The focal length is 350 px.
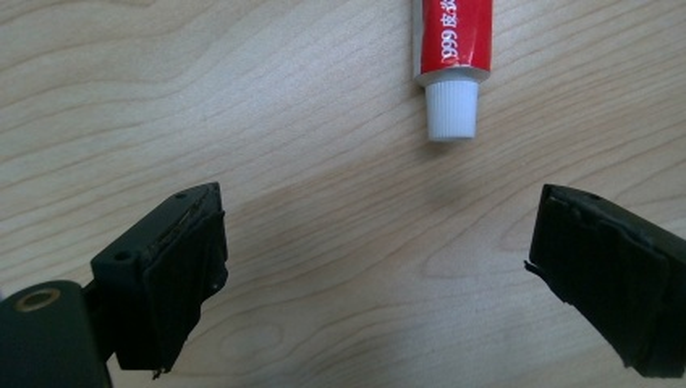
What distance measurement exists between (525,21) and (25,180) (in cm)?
17.6

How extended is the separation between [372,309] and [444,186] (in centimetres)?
4.9

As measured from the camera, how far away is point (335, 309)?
0.402 ft

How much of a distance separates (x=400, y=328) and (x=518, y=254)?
0.05 meters

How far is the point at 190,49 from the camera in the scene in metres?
0.11

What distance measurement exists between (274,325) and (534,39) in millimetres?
129

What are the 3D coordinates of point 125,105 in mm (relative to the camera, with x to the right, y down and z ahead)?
(-73, -30, 117)

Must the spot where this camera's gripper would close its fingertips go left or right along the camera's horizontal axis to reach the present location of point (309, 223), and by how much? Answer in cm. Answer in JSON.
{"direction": "left", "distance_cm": 2.1}

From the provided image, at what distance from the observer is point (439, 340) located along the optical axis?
4.84 inches

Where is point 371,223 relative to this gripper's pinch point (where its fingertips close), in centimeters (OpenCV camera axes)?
(0.0, 0.3, 0.6)

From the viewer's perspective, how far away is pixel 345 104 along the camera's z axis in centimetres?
11.5

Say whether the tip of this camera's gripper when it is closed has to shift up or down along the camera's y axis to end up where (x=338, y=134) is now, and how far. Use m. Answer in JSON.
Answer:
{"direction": "up", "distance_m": 0.027}

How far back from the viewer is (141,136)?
0.12 m

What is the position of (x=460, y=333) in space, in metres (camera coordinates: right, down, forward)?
(0.041, 0.049, 0.122)

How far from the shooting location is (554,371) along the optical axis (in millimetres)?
123

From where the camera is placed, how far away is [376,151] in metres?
0.12

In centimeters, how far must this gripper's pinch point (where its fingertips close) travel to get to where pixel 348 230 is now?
1.1

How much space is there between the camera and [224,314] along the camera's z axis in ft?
0.41

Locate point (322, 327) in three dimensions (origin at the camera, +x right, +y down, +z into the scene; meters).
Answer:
(-0.007, 0.047, 0.123)

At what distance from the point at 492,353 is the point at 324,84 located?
109 mm

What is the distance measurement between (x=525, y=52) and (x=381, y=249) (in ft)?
0.26

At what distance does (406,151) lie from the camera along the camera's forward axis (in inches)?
4.57
